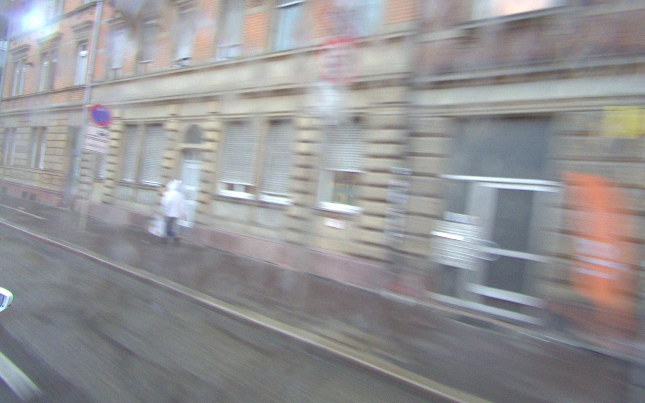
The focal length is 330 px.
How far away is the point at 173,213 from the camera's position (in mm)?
8570

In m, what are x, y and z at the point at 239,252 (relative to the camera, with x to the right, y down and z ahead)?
(-2.12, 1.01, 8.35)

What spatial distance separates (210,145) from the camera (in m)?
9.21

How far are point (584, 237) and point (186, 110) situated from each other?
9.96 m

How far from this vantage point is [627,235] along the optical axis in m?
4.62

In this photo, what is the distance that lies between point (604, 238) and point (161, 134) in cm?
1156

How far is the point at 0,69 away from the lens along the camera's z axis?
19.1 metres

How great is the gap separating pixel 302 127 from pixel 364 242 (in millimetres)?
2925

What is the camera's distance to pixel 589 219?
444 cm

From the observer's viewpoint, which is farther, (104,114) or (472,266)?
(104,114)

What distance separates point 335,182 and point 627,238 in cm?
499

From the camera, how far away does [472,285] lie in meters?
5.86

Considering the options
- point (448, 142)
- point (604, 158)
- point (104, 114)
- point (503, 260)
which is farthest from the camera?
point (104, 114)

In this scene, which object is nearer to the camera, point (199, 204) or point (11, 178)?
point (199, 204)

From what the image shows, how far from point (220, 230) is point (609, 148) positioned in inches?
318

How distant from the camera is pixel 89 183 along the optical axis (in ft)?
29.5

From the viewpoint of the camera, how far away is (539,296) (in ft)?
17.5

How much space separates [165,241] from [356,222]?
17.4 ft

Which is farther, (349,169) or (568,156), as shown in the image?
(349,169)

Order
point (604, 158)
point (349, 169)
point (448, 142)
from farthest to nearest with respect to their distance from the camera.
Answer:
point (349, 169)
point (448, 142)
point (604, 158)

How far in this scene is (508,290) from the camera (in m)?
5.55

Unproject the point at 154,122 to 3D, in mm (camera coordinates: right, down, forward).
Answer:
(-5496, -2759, 10767)

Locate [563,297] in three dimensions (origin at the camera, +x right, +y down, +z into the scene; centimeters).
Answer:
(360, 125, 498)
